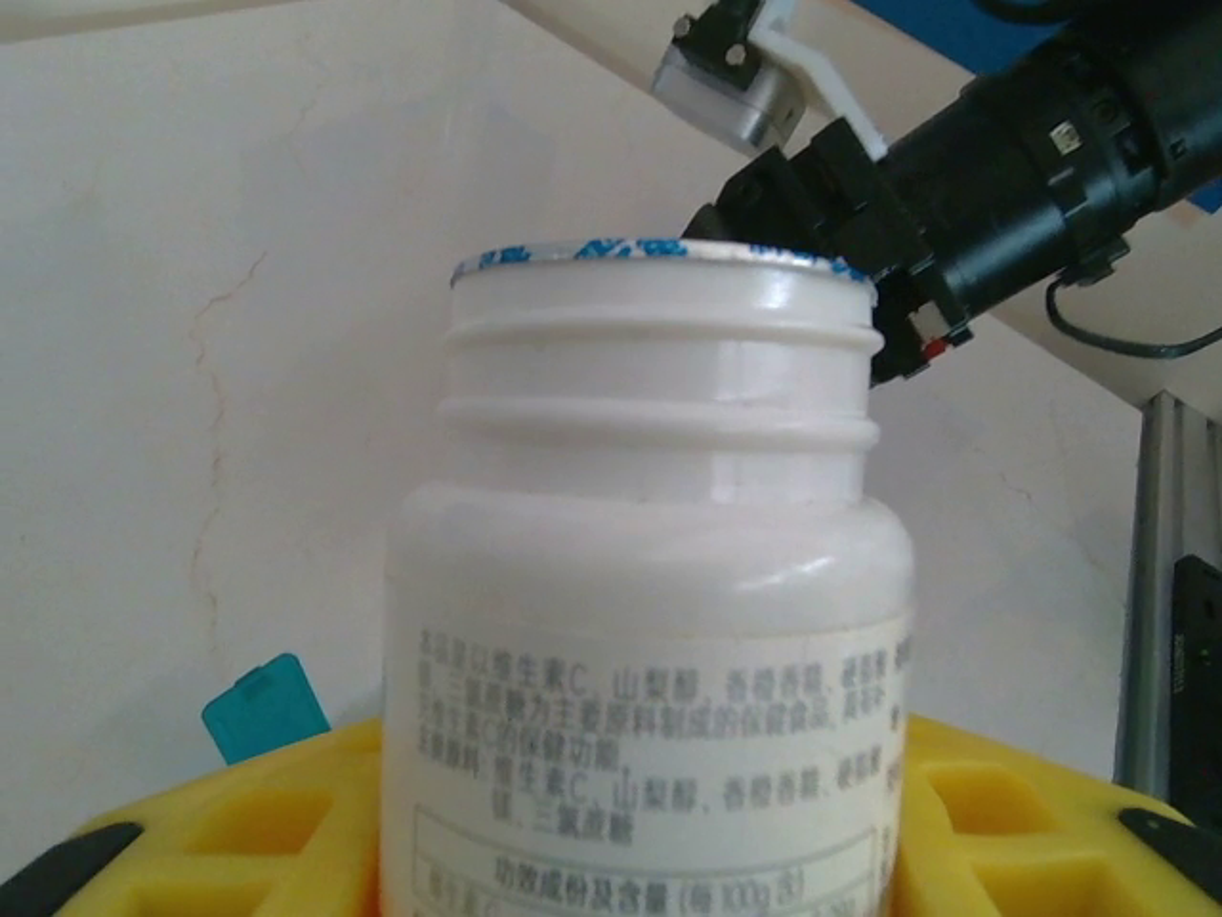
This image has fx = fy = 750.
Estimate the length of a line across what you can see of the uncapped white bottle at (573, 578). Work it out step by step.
Physical size: about 4.3 cm
Edge pixels: (386, 575), (910, 586)
Size in the image = sqrt((910 - 386)^2 + (586 - 575)^2) = 524 px
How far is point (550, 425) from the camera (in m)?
0.055
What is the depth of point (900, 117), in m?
0.618
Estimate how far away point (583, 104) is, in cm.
60.8
